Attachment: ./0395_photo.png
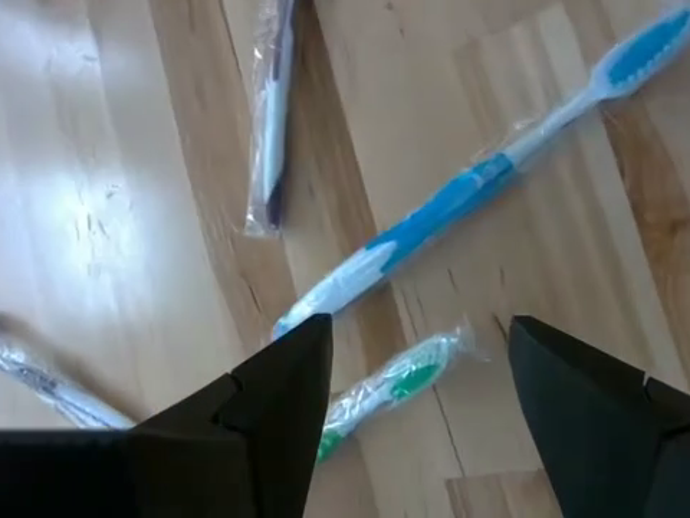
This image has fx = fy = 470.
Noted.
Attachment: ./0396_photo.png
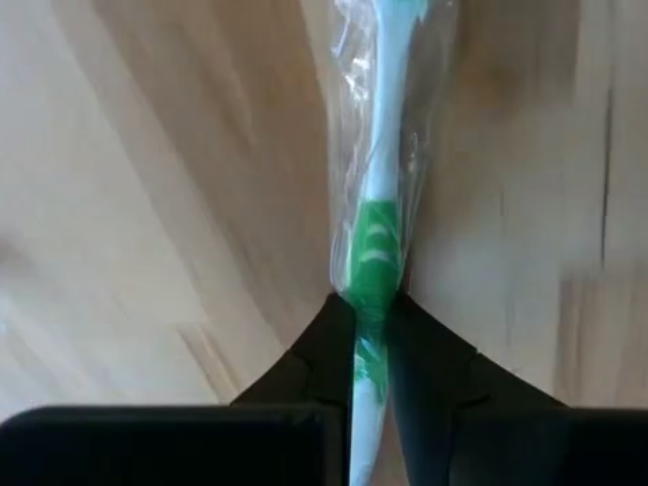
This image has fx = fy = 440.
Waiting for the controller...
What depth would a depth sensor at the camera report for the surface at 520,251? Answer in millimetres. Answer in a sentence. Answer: In this image, the depth of the surface at 520,251 is roughly 85 mm.
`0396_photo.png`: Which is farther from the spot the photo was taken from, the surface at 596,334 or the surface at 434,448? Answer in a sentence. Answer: Of the surface at 596,334 and the surface at 434,448, the more remote from the camera is the surface at 596,334.
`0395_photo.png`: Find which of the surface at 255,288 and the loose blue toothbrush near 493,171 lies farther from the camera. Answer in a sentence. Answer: Of the surface at 255,288 and the loose blue toothbrush near 493,171, the one with the larger depth is the surface at 255,288.
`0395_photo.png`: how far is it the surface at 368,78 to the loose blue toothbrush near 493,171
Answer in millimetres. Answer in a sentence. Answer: A string stretched from the surface at 368,78 to the loose blue toothbrush near 493,171 would measure 66 mm.
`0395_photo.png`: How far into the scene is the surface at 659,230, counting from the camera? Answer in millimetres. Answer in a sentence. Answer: The distance between the lens and the surface at 659,230 is 140 mm.
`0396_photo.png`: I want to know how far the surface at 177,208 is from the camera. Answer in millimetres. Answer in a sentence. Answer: The surface at 177,208 has a depth from the camera of 90 mm.
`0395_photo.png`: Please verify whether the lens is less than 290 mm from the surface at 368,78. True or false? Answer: true
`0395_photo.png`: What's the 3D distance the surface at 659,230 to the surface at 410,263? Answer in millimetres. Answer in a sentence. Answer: The surface at 659,230 and the surface at 410,263 sit about 85 mm from each other.
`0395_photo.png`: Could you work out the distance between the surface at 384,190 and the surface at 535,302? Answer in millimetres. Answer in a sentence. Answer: The distance of the surface at 384,190 from the surface at 535,302 is about 71 mm.
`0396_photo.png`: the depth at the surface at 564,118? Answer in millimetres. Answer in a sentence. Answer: In camera coordinates, the surface at 564,118 has a depth of 67 mm.
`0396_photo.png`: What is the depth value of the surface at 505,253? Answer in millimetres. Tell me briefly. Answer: The depth of the surface at 505,253 is 85 mm.
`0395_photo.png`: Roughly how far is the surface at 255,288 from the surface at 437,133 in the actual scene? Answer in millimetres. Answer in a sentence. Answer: In the real scene, the surface at 255,288 and the surface at 437,133 are separated by 106 mm, point to point.
